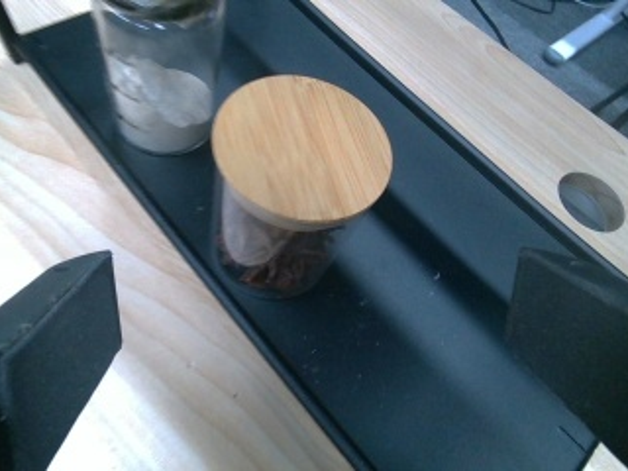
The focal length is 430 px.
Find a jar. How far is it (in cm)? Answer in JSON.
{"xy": [161, 34], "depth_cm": 18.0}
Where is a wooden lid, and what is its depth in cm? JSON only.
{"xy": [299, 140], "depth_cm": 15.8}
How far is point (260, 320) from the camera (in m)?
0.211
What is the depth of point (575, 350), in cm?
7.3
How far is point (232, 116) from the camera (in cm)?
15.7
